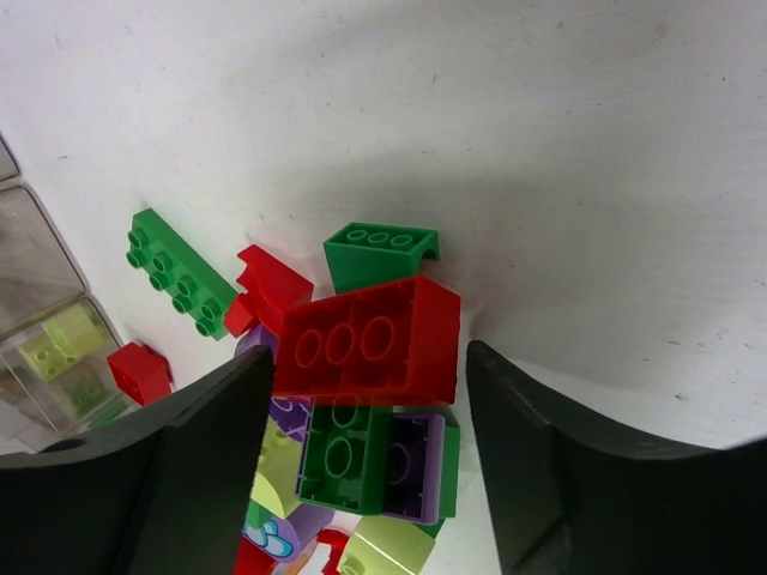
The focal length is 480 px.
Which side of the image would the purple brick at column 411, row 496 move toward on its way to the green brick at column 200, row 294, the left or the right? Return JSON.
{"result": "left"}
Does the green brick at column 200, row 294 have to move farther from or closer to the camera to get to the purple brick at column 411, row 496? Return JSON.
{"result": "closer"}
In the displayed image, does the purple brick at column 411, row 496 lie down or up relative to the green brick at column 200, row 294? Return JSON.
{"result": "down"}
